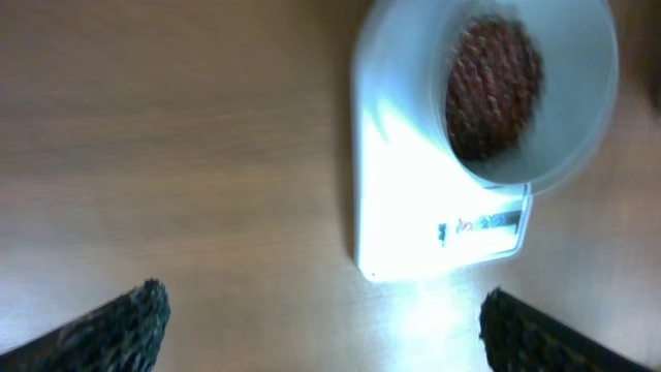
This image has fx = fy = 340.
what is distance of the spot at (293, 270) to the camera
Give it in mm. The camera is 261 millimetres from the spot at (293, 270).
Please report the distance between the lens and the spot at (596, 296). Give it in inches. The camera is 14.4 inches from the spot at (596, 296).
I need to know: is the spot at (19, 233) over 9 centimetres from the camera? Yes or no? Yes.
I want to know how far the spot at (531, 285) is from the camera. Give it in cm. The spot at (531, 285) sits about 33.5 centimetres away.
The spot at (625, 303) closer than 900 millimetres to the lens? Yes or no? Yes.
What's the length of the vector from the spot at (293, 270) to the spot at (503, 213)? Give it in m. 0.179 metres or so.
